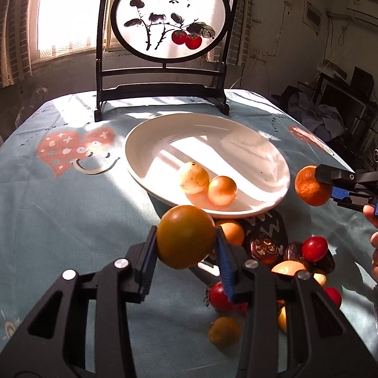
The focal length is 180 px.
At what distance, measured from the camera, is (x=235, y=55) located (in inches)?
31.24

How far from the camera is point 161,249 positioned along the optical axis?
0.329ft

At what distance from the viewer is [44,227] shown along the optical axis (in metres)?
0.15

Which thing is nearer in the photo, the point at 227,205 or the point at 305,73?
the point at 227,205

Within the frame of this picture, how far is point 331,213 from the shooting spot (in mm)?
237

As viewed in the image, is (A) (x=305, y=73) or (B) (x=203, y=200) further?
(A) (x=305, y=73)

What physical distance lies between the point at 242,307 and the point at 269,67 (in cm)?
147.8

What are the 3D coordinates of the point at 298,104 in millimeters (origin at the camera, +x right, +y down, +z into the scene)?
(754, -576, 954)

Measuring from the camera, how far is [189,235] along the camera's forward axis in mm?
97

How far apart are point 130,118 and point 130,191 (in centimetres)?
21.1

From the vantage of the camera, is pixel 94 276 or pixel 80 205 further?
pixel 80 205

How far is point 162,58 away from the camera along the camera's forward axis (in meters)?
0.37

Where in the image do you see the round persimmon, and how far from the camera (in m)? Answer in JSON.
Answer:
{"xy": [185, 236], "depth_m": 0.096}

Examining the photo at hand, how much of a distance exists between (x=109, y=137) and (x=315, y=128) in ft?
3.65

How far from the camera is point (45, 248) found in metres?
0.14

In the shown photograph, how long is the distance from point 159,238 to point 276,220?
17.6 centimetres

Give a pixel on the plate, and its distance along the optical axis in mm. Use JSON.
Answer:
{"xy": [270, 151], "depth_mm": 294}

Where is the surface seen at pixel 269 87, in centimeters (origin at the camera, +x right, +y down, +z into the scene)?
(63.3, -79.2, 112.7)

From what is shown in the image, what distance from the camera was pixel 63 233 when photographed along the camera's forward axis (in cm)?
15.8
